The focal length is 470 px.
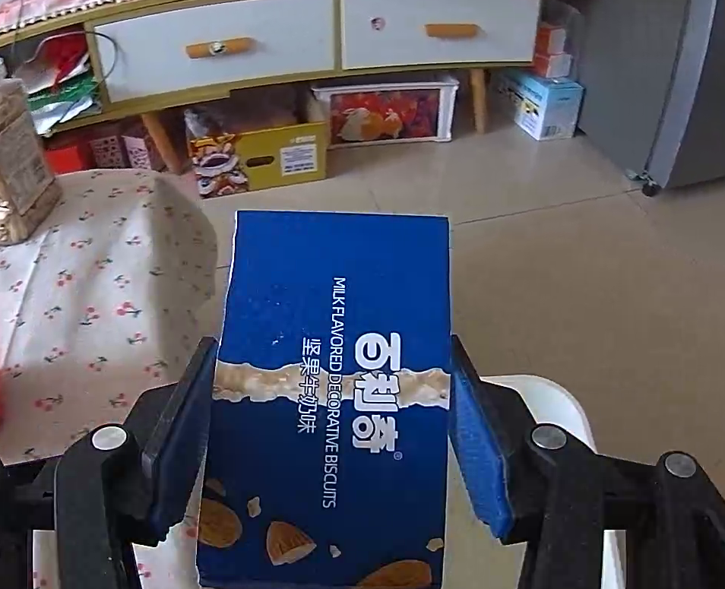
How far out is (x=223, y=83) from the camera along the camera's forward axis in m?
0.817

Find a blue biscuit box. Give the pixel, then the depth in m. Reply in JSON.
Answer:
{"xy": [333, 405], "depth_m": 0.098}

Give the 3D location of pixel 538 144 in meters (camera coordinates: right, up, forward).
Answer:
(0.449, 0.364, 1.082)

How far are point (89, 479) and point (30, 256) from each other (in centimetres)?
34.0

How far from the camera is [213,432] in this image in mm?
94

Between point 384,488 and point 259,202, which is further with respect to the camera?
point 259,202

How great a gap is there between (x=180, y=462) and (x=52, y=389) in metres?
0.221

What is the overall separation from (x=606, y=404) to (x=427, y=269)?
60.3 centimetres

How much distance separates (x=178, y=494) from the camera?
75 millimetres

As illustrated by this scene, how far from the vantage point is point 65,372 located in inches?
9.67

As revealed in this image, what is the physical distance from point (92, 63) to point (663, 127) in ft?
3.904

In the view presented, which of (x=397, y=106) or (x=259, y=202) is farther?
(x=397, y=106)

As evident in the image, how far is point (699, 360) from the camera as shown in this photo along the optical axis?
62.3cm

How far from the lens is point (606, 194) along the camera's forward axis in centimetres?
93.9

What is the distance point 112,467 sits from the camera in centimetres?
6.8

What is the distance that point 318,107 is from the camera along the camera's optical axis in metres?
0.957

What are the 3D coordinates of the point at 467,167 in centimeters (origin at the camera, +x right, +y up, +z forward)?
(23.6, 27.6, 99.6)

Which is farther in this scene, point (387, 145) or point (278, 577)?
point (387, 145)
